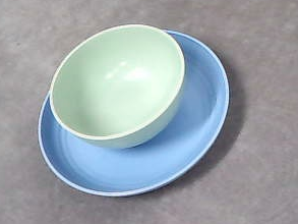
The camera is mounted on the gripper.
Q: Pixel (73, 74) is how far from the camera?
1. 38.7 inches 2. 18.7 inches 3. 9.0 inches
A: 2
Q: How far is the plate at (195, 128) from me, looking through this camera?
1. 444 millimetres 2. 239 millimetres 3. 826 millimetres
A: 1
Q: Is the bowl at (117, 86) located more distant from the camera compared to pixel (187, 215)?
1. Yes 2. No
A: 1
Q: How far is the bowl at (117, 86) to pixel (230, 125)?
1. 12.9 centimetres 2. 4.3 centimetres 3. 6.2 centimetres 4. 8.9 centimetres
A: 1
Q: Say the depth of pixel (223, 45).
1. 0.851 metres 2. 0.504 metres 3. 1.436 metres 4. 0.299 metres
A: 2
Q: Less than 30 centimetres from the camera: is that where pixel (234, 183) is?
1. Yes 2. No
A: 2
